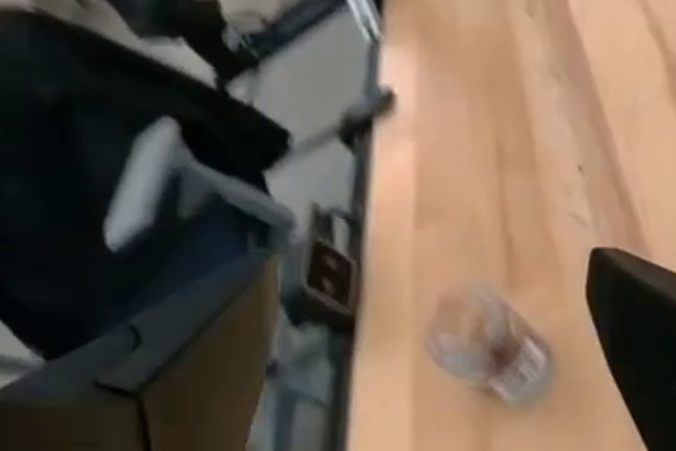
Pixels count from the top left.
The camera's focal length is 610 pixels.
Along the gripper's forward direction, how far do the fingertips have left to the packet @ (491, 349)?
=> 136 mm
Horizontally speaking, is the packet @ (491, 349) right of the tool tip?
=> yep
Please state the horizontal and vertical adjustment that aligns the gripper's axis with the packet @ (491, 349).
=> right by 44 mm and down by 120 mm
